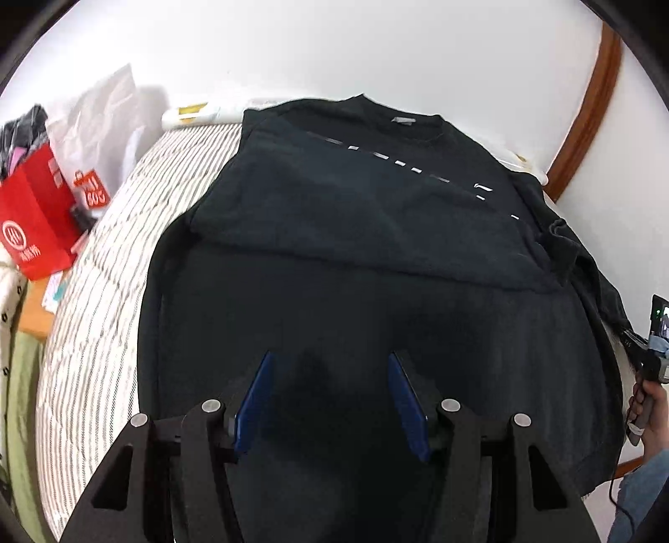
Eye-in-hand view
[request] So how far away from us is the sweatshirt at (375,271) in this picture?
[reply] 20.0 centimetres
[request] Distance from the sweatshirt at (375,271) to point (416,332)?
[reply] 5.8 centimetres
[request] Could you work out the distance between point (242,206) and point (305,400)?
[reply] 16.5 centimetres
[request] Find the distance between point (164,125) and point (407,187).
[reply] 42.8 centimetres
